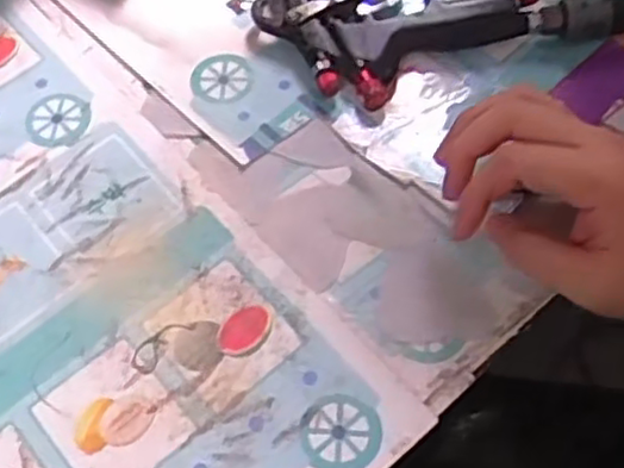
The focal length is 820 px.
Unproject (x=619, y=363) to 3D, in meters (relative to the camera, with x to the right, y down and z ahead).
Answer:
(0.254, 0.107, 0.685)

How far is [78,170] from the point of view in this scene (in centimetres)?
48.8

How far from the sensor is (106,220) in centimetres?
47.4

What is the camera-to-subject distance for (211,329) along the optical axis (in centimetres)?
43.9

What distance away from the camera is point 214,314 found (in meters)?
0.443

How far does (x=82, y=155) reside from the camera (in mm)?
495

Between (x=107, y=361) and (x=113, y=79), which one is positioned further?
(x=113, y=79)

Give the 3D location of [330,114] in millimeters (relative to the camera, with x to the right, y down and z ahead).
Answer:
(11, -73, 507)

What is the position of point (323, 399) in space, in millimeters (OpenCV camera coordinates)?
(6, 85, 419)

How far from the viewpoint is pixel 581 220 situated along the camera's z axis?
0.398 metres

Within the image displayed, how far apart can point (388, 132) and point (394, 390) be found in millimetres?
159

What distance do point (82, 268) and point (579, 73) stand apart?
329 millimetres

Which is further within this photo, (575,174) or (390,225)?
(390,225)

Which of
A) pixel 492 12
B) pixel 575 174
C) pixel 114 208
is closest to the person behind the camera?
pixel 575 174

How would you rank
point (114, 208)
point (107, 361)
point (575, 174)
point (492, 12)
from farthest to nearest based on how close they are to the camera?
point (492, 12), point (114, 208), point (107, 361), point (575, 174)

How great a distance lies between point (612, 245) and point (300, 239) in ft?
0.547

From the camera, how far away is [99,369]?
429mm

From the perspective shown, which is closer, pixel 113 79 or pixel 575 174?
pixel 575 174

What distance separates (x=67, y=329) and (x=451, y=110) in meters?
0.260

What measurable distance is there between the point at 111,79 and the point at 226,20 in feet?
0.285

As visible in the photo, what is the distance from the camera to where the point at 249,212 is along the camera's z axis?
474 mm

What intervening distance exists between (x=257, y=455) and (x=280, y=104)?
21.8 cm

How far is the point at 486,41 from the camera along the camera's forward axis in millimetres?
530
